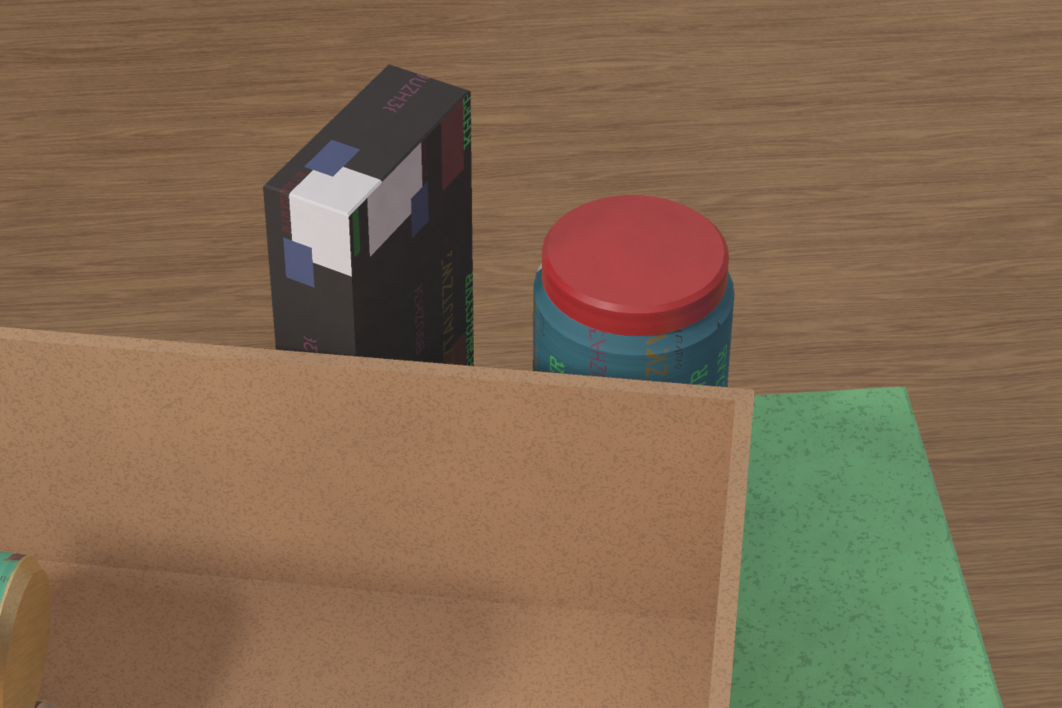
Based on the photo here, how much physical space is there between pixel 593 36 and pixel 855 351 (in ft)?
1.602

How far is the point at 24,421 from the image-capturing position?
973 mm

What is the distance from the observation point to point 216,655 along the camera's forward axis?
986 mm

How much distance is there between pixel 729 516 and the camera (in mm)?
878

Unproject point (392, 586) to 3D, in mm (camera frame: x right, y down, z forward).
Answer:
(-55, 91, 1009)

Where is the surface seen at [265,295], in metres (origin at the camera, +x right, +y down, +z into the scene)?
(-0.218, -0.048, 2.109)

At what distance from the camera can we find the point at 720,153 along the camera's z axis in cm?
225.8

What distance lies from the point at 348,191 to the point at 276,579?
181 millimetres

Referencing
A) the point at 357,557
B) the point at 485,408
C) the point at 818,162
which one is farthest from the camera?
the point at 818,162

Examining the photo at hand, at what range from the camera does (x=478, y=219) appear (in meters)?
2.187

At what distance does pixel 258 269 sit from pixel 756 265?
41.4cm

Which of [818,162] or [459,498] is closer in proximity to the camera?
[459,498]

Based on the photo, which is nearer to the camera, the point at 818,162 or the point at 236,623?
the point at 236,623

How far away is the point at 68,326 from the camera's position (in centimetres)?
207.9

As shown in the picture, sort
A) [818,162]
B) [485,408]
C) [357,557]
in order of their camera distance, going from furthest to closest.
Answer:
[818,162] > [357,557] > [485,408]

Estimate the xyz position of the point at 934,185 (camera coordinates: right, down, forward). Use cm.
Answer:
(35.0, -14.6, 222.6)

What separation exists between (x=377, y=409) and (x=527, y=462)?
0.059 metres

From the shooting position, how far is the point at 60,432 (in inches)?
38.35

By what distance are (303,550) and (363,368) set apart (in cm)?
10.1

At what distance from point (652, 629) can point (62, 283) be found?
1.215 m

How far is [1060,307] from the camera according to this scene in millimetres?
2104

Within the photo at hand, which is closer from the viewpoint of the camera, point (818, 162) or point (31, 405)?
point (31, 405)

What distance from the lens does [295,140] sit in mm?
2269
